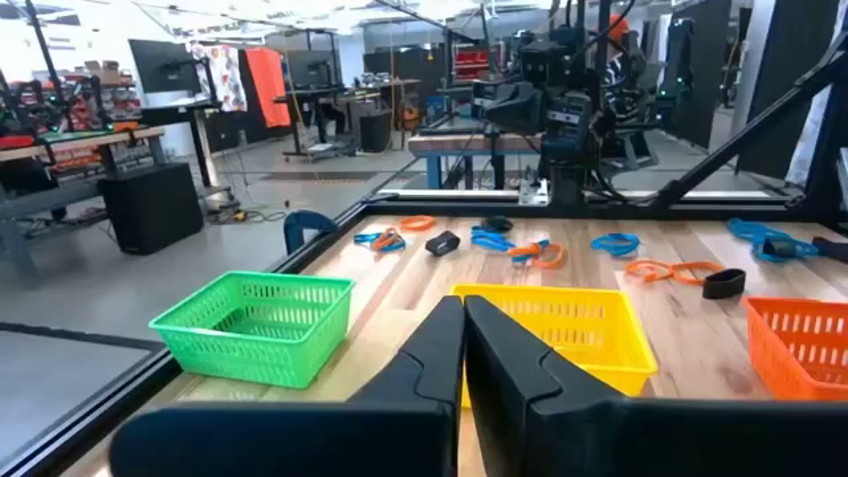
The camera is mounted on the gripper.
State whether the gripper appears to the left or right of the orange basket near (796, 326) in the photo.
Left.
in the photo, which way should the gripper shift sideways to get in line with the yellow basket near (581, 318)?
Right.
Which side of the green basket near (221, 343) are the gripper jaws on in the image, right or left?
Right.
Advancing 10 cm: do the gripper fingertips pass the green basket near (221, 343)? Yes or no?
No.
